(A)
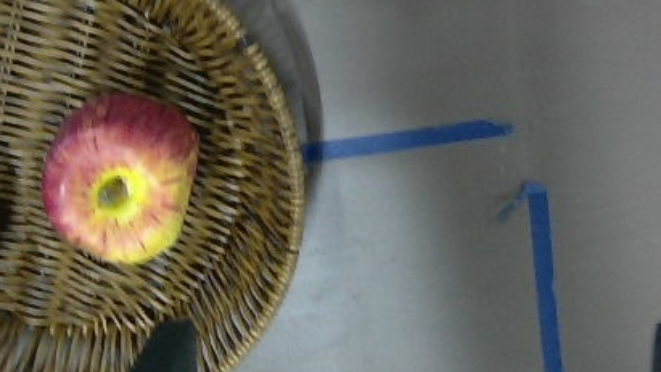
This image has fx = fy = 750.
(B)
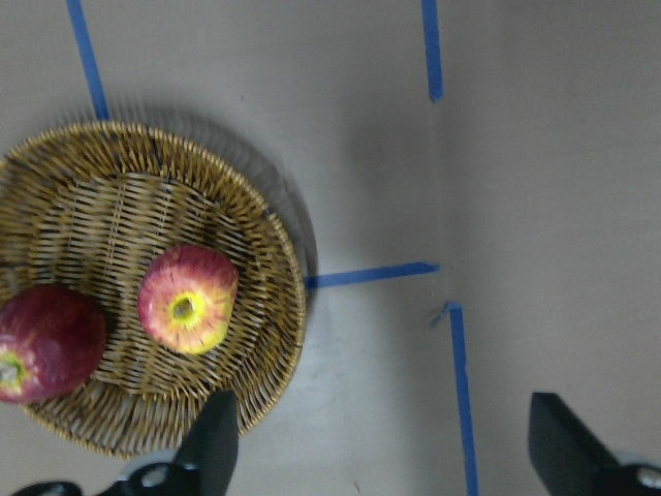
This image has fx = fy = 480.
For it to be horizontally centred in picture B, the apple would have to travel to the right.
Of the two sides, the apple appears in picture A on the left.
